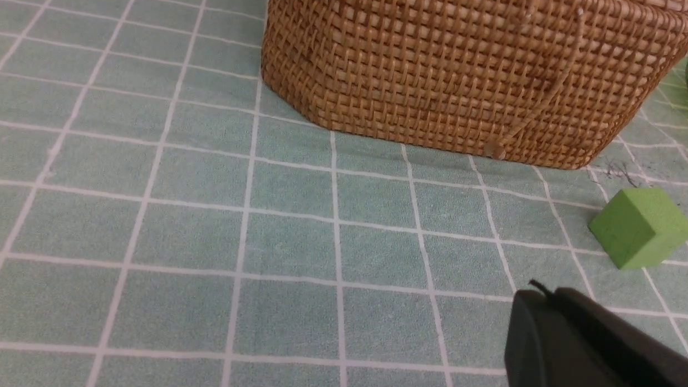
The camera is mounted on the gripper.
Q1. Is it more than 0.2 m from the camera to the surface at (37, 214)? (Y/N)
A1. Y

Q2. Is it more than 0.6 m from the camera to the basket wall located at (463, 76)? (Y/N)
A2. N

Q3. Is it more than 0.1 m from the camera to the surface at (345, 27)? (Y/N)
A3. Y

